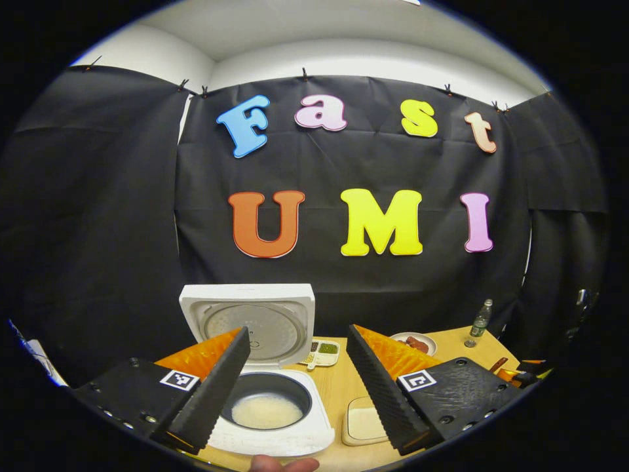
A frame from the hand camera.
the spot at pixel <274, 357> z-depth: 35.4 centimetres
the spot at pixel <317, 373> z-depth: 48.6 centimetres
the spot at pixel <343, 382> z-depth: 43.8 centimetres
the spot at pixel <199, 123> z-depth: 79.2 centimetres
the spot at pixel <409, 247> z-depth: 78.4 centimetres
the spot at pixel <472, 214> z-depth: 70.2 centimetres
